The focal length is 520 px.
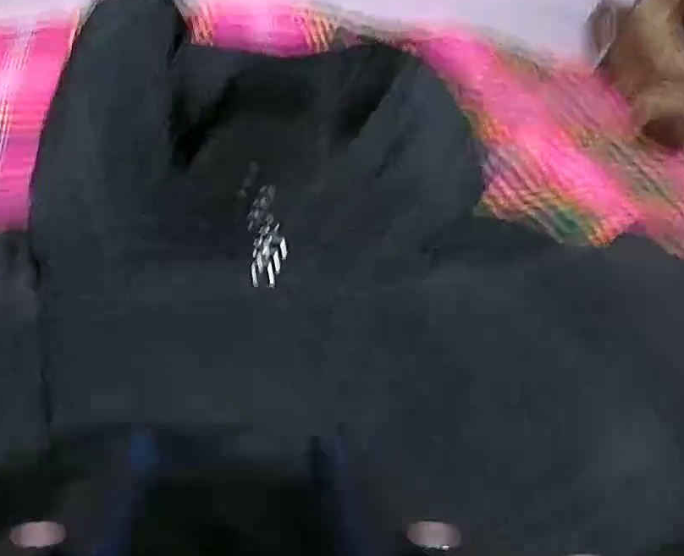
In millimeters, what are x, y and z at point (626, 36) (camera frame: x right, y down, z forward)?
(486, -386, 695)

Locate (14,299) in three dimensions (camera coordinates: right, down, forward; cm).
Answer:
(-13.1, 0.8, 18.1)

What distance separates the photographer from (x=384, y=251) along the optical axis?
0.817 ft

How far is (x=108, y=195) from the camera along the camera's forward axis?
0.213 meters

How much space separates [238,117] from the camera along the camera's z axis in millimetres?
246

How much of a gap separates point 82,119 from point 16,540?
0.220m

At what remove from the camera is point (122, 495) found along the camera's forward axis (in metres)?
0.083

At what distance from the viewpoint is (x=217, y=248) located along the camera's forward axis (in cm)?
22.6

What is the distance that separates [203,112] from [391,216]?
0.353ft

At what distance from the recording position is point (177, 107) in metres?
0.246

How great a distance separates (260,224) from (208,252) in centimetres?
2.7

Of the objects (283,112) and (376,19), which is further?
(376,19)

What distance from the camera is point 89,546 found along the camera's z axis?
0.067m

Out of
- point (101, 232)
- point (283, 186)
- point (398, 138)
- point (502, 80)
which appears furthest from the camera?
point (502, 80)

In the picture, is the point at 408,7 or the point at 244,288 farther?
the point at 408,7

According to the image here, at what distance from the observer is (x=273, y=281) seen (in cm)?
22.8

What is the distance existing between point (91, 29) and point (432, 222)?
223 mm

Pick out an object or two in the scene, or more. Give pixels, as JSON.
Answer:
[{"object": "black hooded zip jacket", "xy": [257, 328]}]
